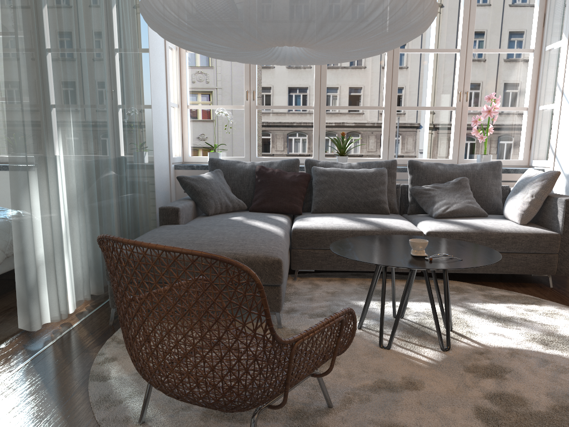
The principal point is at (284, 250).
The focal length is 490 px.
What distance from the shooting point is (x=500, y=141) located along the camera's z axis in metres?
49.2

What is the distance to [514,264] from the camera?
3522mm

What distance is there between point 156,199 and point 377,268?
7.61 ft

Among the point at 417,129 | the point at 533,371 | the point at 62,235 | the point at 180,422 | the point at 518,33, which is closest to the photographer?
the point at 180,422

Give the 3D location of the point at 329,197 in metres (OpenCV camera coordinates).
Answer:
(0.38, -0.44, 4.13)

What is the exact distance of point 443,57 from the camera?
50383 mm

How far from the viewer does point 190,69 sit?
6011 centimetres

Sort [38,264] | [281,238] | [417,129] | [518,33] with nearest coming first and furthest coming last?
[38,264]
[281,238]
[518,33]
[417,129]

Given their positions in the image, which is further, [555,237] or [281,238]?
[555,237]

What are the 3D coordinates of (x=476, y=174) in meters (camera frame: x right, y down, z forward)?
(1.66, -0.66, 4.26)

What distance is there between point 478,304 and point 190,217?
85.3 inches

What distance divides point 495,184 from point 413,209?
29.5 inches

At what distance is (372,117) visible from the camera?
5629 cm

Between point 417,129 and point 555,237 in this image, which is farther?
point 417,129

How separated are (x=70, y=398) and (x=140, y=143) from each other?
2.30m

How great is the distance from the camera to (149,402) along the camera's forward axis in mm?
1884

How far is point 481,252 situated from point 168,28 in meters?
1.85

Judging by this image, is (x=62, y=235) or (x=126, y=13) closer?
(x=62, y=235)

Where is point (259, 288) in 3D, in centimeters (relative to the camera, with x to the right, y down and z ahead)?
(-6, 10, 126)

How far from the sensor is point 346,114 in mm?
57296

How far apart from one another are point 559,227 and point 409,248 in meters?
1.64

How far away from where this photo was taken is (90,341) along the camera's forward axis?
98.5 inches

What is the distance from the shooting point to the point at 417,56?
53415mm
